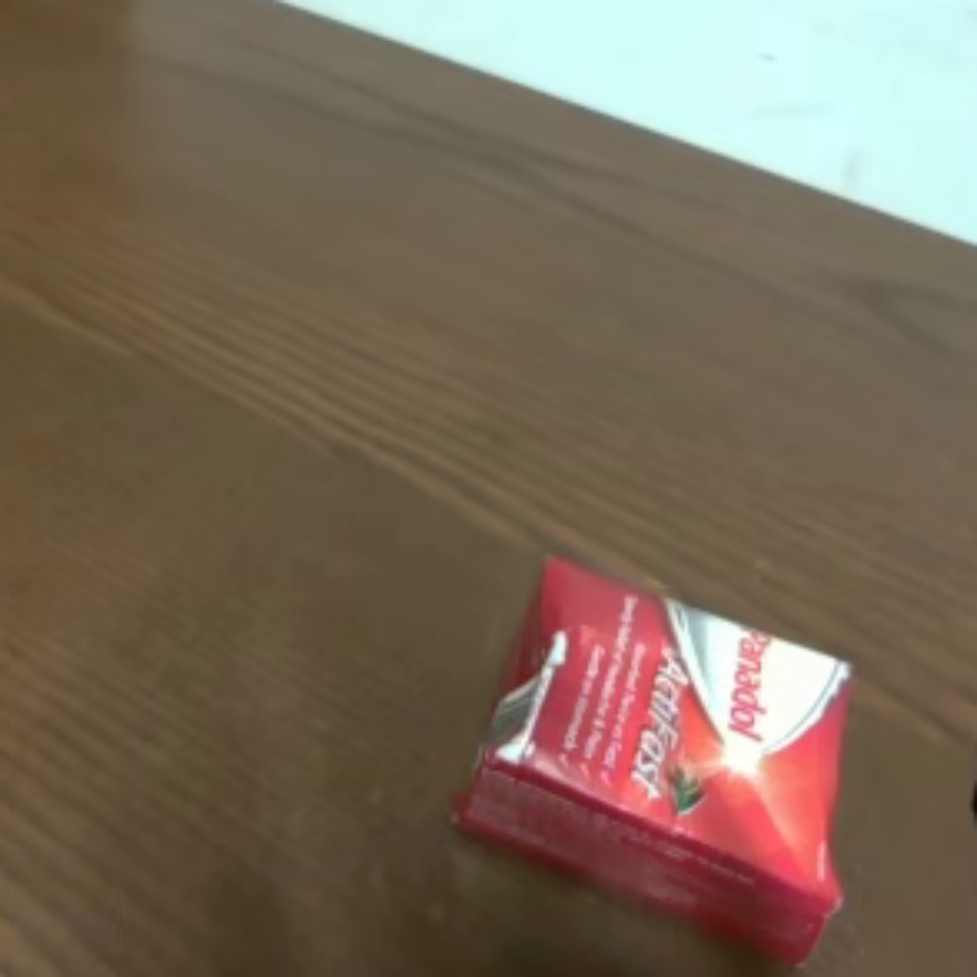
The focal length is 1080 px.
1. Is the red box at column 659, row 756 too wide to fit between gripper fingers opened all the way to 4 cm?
yep
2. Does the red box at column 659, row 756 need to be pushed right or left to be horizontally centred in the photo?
left
